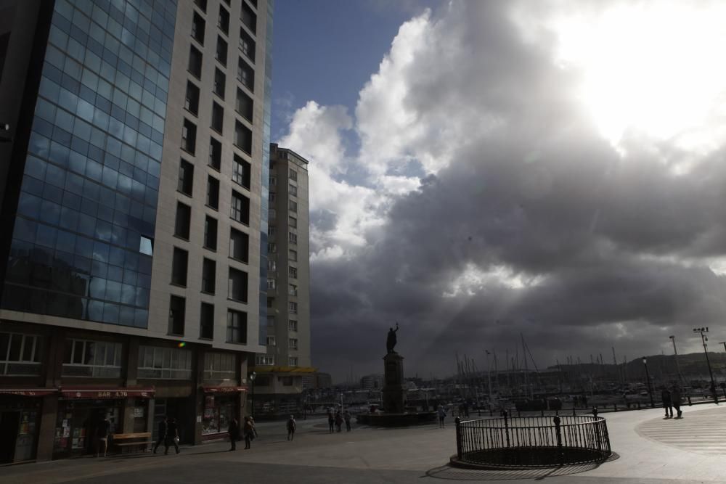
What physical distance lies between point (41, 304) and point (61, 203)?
200 inches

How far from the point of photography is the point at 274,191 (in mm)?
79250

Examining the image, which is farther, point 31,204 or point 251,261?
point 251,261

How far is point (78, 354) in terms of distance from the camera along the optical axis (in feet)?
85.3

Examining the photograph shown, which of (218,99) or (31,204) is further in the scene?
(218,99)

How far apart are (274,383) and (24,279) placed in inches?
1957

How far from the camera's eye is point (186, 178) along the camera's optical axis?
35.7 meters

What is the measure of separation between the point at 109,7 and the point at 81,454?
25.2m

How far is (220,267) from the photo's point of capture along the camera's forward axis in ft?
122

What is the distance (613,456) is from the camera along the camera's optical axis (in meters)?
15.0

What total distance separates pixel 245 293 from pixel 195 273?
608cm

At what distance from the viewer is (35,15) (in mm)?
26531

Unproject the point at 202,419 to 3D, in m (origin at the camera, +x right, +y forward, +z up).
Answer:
(-10.71, 33.69, -11.90)

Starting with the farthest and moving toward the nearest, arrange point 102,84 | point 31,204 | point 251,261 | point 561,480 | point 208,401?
point 251,261, point 208,401, point 102,84, point 31,204, point 561,480

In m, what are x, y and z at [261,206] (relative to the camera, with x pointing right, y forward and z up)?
(-8.71, 43.31, 3.06)

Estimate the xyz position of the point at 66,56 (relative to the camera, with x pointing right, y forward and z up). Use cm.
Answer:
(-1559, 2647, 973)

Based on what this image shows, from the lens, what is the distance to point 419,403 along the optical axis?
7675cm

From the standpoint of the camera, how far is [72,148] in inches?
1024

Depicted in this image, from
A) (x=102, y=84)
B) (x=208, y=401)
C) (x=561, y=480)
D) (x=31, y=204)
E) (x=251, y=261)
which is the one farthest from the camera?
(x=251, y=261)

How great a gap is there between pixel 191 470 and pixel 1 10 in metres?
25.2

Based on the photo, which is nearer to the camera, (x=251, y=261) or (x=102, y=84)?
(x=102, y=84)

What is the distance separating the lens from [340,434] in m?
34.8

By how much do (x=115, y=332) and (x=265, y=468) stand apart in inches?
576
